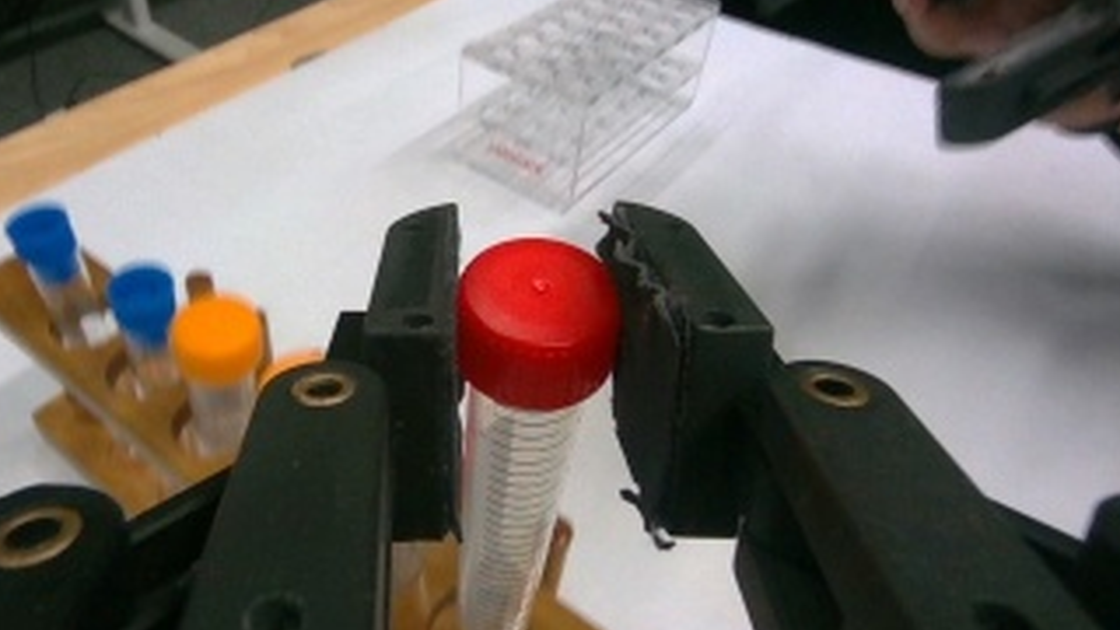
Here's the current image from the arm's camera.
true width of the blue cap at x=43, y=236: 1.5 cm
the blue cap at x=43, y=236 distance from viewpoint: 20.9 cm
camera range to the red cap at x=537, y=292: 9.0 cm
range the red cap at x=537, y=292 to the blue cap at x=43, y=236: 17.2 cm
